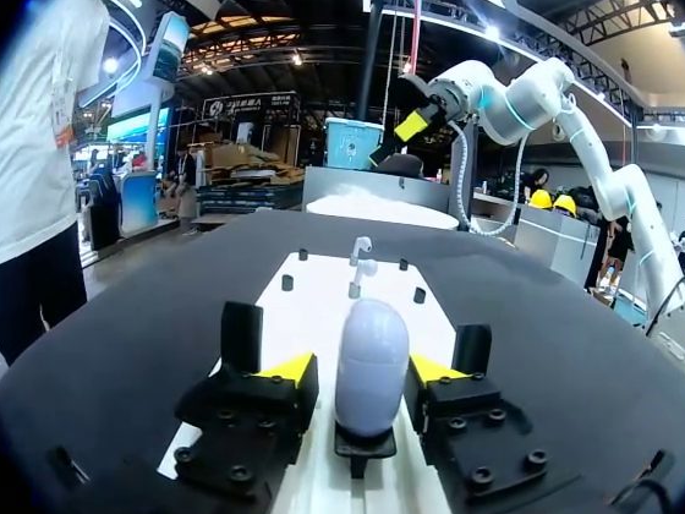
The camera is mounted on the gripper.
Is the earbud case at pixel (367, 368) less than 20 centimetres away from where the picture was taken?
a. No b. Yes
b. Yes
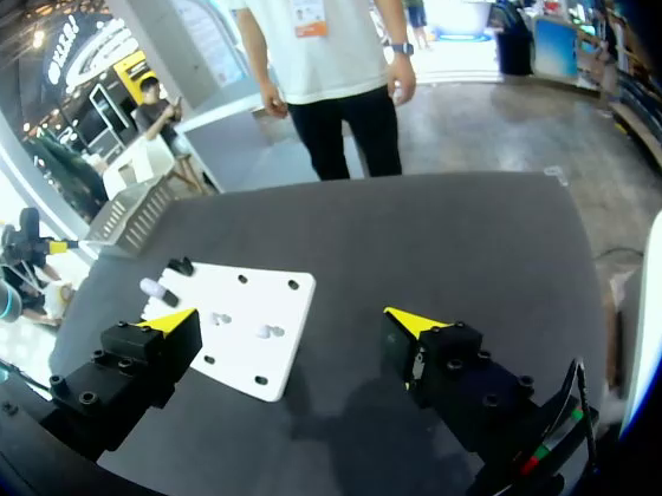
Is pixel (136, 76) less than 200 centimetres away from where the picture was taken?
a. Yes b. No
b. No
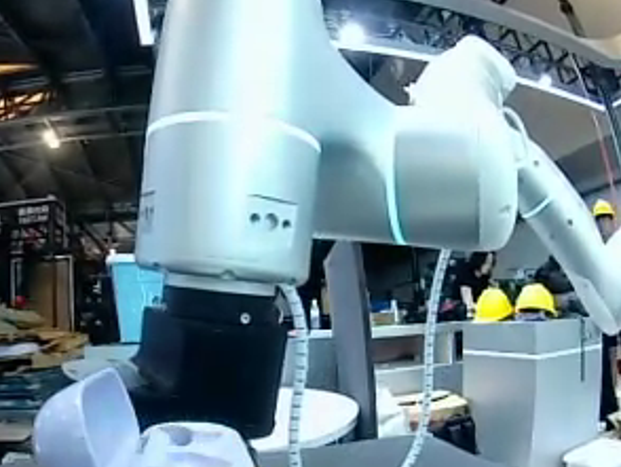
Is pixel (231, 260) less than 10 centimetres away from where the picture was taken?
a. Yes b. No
b. No
